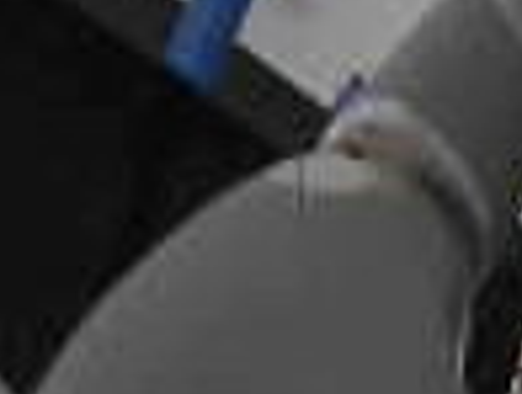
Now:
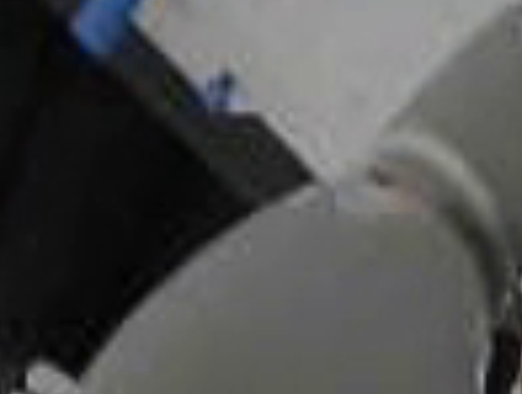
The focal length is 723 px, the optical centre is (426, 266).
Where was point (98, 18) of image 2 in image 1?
[201, 47]
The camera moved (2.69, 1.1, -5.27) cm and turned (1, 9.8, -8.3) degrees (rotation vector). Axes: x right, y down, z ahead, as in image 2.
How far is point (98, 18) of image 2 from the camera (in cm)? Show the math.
Same point in image 1: (201, 47)
Lens distortion: too large to triangulate
Depth: about 23.3 cm
